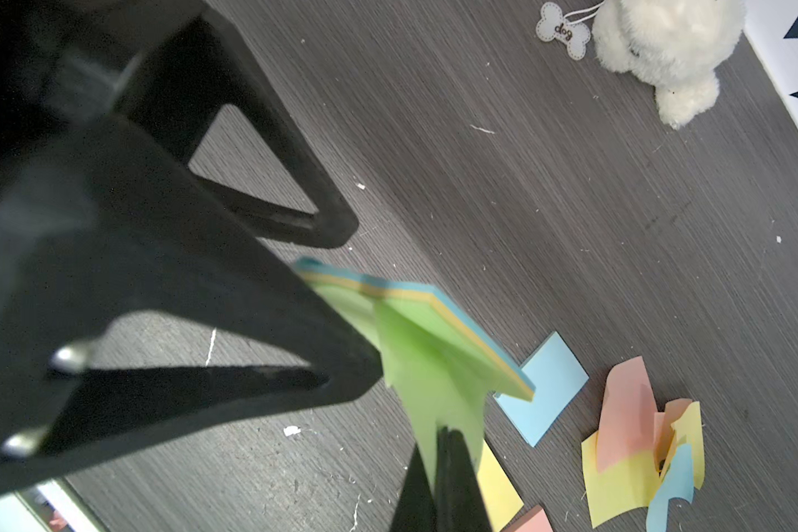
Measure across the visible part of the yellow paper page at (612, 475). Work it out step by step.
Actual size ≈ 6.4 cm
Opposite edges: (584, 481), (655, 468)
Size in pixels = sqrt((655 - 584)^2 + (481 - 468)^2) = 72 px
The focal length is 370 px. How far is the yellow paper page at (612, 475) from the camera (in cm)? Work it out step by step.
Depth = focal length * actual size / size in pixels = 370 * 6.4 / 72 = 32.9 cm
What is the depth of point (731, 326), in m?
0.382
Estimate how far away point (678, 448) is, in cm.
31.8
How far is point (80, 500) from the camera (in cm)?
23.8
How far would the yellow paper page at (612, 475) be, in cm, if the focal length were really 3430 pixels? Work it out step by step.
Depth = focal length * actual size / size in pixels = 3430 * 6.4 / 72 = 304.9 cm
